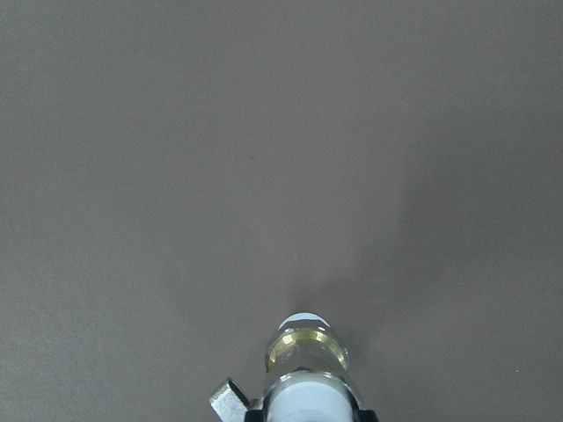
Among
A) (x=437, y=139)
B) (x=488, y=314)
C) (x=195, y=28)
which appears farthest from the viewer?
(x=488, y=314)

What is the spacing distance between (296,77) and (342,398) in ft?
0.666

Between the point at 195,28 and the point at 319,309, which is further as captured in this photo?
the point at 319,309

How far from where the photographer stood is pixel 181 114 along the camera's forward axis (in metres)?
0.292

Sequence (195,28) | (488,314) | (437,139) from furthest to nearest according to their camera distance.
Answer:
(488,314), (437,139), (195,28)

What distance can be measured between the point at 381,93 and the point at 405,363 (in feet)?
0.667

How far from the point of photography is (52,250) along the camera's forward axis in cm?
29.9

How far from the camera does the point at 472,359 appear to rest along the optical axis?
0.335 m

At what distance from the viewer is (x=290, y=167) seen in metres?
0.302

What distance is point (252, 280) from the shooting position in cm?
31.3

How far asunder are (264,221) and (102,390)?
0.176 meters

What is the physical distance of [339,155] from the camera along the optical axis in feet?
0.993

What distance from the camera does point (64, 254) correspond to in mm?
300

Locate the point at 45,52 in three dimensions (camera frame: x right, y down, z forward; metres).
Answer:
(-0.179, -0.104, 0.279)

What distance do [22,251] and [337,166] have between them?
0.746 ft

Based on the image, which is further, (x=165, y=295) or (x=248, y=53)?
(x=165, y=295)

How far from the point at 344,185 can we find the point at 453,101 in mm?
97

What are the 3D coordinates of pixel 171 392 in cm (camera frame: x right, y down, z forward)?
(-11.0, 13.6, 32.1)

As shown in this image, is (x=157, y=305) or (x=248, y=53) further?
(x=157, y=305)

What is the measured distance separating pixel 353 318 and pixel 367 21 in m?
0.211

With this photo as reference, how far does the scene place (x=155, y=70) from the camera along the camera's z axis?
0.286m

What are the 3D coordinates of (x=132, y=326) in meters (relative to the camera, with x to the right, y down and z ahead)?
(-0.135, 0.084, 0.311)

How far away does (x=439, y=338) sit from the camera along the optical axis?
1.084ft
